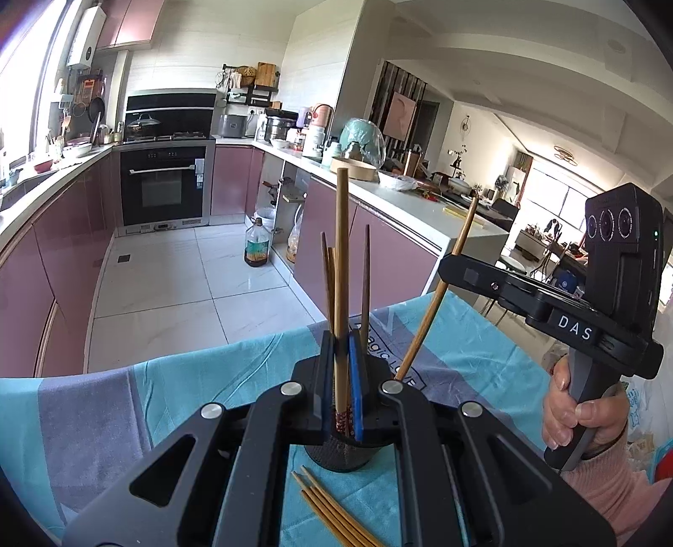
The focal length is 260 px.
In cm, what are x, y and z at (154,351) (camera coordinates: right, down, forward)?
(-83.6, 36.3, 91.4)

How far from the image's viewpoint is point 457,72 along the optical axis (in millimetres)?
2298

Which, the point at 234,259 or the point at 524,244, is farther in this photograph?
the point at 524,244

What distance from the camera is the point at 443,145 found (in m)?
3.753

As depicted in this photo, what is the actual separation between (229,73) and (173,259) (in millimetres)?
1731

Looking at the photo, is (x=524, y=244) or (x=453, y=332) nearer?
(x=453, y=332)

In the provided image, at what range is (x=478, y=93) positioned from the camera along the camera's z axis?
275.9 centimetres

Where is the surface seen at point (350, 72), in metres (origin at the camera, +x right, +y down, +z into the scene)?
(0.074, -1.278, 1.301)

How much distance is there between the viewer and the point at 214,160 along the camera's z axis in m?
1.731

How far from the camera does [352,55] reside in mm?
1227

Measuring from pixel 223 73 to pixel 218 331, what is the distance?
2.206 metres

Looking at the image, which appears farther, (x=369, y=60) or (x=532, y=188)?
(x=532, y=188)

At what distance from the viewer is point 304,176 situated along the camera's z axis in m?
1.317

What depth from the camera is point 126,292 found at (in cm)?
112.9

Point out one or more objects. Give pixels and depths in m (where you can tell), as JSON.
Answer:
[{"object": "black mesh cup", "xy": [343, 457]}, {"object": "wooden chopstick", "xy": [342, 274], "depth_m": 0.122}]

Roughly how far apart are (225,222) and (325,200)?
4.366ft

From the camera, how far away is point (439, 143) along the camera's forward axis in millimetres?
3739

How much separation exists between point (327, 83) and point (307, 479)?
192.3 cm
